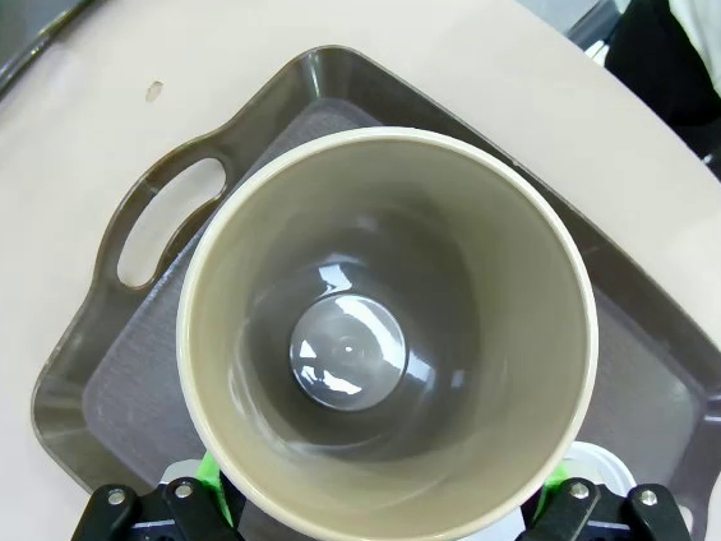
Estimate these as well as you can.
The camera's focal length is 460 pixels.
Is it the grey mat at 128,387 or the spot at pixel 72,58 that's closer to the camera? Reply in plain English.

The grey mat at 128,387, I think.

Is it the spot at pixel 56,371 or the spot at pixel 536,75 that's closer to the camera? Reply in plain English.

The spot at pixel 56,371, I think.

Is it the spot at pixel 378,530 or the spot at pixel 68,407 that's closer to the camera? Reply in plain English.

The spot at pixel 378,530, I think.

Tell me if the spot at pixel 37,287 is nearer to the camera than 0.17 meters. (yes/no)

No

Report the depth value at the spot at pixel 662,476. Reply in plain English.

Around 0.248 meters.

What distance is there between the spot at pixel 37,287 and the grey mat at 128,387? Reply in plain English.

My estimate is 0.088 meters.

